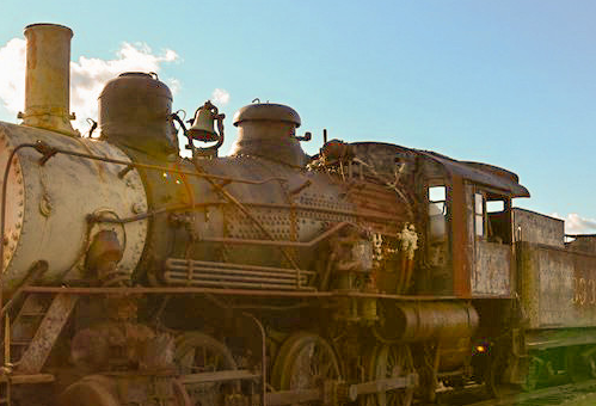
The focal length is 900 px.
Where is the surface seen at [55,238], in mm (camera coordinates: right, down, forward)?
(-2167, 315, 7945)

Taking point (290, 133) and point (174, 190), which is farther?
point (290, 133)

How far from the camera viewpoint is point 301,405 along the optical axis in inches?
417

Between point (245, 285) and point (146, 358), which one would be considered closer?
point (146, 358)

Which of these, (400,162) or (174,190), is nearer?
(174,190)

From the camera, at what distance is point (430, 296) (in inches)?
503

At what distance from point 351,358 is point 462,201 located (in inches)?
131

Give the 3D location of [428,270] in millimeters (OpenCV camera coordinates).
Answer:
(1938, 1015, 13609)

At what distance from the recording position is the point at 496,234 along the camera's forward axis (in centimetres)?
1576

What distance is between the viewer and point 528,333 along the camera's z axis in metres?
16.1

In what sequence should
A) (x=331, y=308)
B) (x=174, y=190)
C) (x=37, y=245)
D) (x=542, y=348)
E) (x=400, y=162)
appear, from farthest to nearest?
1. (x=542, y=348)
2. (x=400, y=162)
3. (x=331, y=308)
4. (x=174, y=190)
5. (x=37, y=245)

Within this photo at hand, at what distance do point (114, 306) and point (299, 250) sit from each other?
319cm

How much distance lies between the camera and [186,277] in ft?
29.1

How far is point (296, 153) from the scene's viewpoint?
39.4ft

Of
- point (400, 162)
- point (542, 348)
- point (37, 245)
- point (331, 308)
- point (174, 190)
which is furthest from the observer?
point (542, 348)

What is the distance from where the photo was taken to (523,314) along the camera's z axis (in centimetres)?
1560

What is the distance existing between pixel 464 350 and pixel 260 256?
5031 millimetres

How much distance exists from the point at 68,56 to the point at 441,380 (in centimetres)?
865

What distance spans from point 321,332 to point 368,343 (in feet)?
3.16

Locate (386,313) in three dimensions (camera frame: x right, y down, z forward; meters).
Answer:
(1.18, 1.49, 12.19)

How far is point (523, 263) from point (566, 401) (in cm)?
246

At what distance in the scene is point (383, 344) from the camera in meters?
12.3

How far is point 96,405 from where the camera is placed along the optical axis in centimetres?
755
